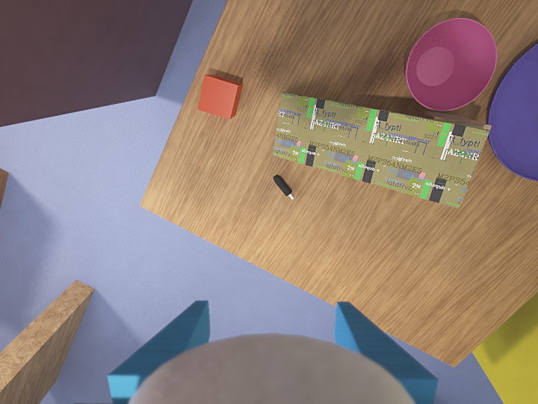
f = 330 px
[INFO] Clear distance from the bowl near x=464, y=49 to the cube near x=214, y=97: 20.3 centimetres
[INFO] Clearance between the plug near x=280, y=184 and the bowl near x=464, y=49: 20.5 centimetres
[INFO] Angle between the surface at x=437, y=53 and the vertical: 90 degrees
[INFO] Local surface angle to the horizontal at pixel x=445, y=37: 55 degrees
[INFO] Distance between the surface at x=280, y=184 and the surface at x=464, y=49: 28.9 centimetres
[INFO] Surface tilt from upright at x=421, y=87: 37 degrees
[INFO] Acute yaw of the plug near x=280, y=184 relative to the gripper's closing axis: 51 degrees
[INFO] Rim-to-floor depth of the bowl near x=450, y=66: 4.7 centimetres
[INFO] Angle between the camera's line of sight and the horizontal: 68 degrees
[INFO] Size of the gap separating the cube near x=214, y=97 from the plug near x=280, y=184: 10.5 centimetres
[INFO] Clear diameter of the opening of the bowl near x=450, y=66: 9.7 centimetres
